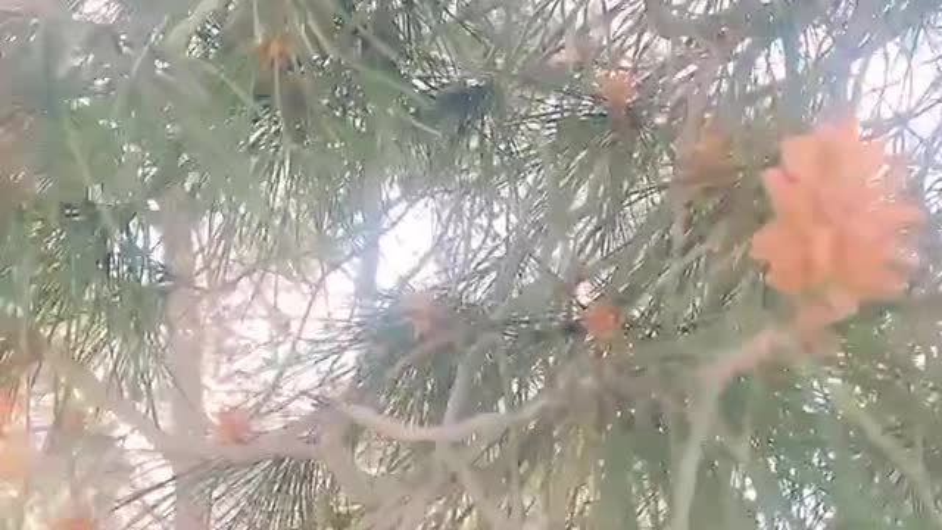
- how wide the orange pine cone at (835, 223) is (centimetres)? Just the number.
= 5.9
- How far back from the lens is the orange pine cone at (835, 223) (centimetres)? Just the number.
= 77.4
